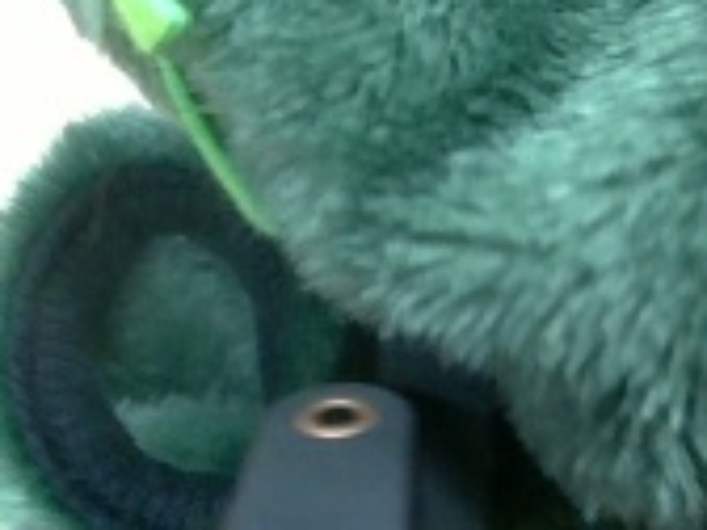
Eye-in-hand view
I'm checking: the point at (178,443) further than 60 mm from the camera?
Yes.
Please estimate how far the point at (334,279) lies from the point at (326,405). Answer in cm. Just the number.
1
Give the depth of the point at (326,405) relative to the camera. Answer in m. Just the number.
0.07
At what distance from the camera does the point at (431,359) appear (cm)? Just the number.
8
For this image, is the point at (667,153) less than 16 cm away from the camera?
Yes.
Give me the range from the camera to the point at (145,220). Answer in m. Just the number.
0.10
